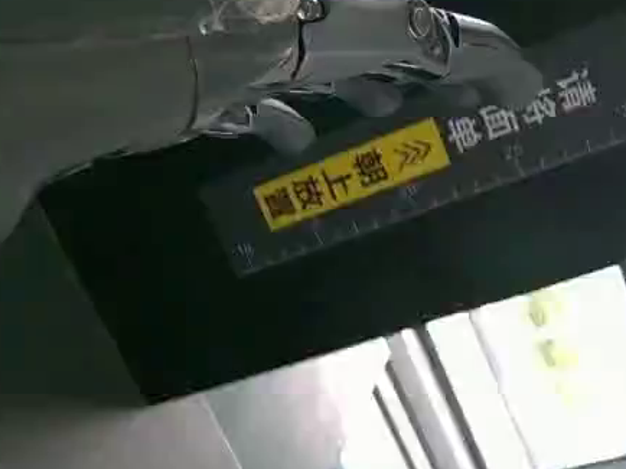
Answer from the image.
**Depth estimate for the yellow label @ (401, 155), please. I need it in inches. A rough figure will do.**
around 11 inches

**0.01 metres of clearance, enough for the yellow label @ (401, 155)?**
no

